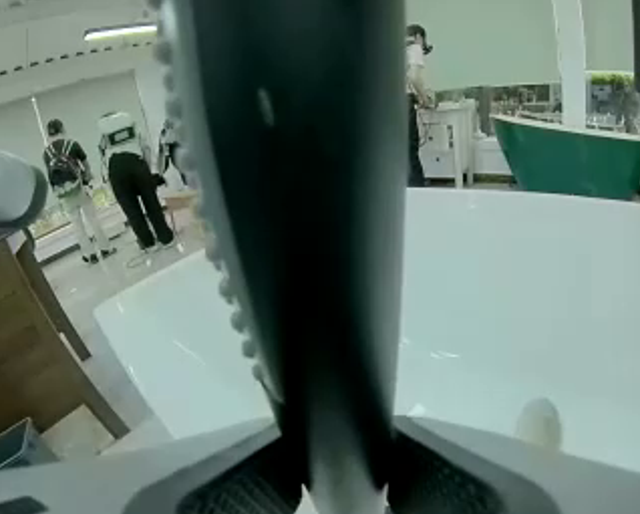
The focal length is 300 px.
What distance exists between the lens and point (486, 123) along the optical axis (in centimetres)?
259.3

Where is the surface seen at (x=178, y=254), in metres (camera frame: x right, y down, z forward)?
(-1.203, -0.018, 2.485)

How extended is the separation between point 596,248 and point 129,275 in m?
2.812

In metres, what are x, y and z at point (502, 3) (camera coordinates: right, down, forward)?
(1.529, -2.247, 1.912)

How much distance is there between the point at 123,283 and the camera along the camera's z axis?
2.179 meters

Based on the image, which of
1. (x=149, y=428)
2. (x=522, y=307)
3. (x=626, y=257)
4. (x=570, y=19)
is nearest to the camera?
(x=626, y=257)

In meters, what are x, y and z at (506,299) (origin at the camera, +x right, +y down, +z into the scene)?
(0.394, 0.090, 0.570)

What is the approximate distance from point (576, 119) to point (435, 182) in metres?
1.395

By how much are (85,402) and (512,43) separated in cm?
360.2

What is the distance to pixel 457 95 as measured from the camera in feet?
8.623

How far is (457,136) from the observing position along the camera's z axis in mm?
2297

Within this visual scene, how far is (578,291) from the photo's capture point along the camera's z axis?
1.519ft

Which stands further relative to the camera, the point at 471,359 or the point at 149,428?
the point at 149,428

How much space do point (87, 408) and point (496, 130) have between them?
9.299 ft

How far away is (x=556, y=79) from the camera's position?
6.423 feet

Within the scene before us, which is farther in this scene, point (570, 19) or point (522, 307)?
point (570, 19)

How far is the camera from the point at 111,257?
9.470 ft

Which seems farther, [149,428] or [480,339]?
[149,428]

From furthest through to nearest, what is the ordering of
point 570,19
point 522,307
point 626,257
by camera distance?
point 570,19 > point 522,307 > point 626,257

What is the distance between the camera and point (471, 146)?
2557mm

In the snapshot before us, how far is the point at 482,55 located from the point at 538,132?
3.948 ft

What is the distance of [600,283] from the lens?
431mm

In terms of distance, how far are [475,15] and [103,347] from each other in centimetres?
376.2
